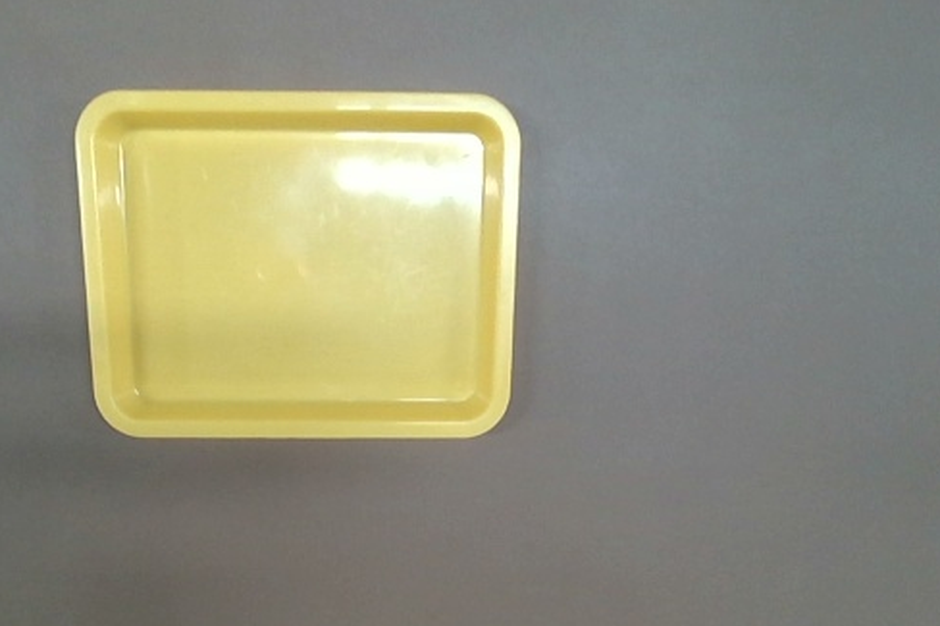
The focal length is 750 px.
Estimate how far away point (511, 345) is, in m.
0.592
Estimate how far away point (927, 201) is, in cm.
59.7
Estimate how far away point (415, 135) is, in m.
0.581
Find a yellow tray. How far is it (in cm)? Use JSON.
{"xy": [299, 262], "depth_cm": 60.1}
